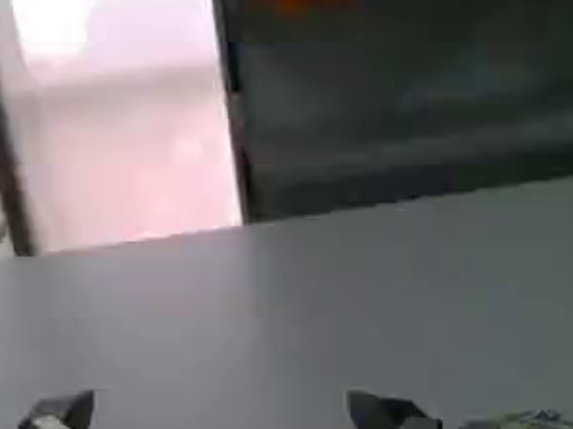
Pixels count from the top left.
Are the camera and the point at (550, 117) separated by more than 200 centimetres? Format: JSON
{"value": false}
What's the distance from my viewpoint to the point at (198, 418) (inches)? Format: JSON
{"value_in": 14.2}
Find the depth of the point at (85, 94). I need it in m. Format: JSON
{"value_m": 1.723}
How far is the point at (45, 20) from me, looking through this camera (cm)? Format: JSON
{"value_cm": 166.6}
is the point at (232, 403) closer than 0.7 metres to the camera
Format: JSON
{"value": true}
